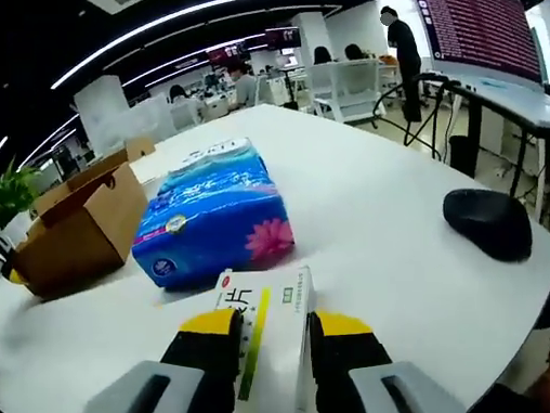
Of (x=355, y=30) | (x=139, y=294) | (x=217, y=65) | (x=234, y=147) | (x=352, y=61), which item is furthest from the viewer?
(x=355, y=30)

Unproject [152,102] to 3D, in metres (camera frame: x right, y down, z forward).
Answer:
(-0.650, -0.563, 1.002)

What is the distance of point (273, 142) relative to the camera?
457 mm

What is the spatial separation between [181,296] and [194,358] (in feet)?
0.431

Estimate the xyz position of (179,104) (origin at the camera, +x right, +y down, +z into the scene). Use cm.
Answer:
(-110.6, -120.0, 231.1)

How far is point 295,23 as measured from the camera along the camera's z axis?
13.029 feet

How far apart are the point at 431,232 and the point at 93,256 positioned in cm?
37.6

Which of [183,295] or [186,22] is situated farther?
[186,22]

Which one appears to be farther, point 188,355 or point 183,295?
point 183,295

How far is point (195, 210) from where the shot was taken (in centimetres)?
17.5

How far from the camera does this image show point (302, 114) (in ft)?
2.077

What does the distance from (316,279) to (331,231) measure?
2.13 inches

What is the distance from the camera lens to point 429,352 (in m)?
0.090

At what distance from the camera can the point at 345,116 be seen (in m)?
1.730

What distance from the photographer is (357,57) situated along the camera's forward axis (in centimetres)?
241.3

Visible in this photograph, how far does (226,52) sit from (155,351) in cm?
372.9

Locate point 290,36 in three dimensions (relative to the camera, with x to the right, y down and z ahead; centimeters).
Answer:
(27.3, -261.1, 278.9)

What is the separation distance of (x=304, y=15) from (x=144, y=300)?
559.3cm

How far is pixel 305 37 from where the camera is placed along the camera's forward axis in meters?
3.905

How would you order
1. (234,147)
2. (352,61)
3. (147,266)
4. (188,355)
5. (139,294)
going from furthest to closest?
(352,61) > (234,147) > (139,294) > (147,266) > (188,355)

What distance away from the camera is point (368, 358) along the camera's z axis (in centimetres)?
6.2

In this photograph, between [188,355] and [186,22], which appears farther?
[186,22]

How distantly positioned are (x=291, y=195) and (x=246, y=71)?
3.063 m
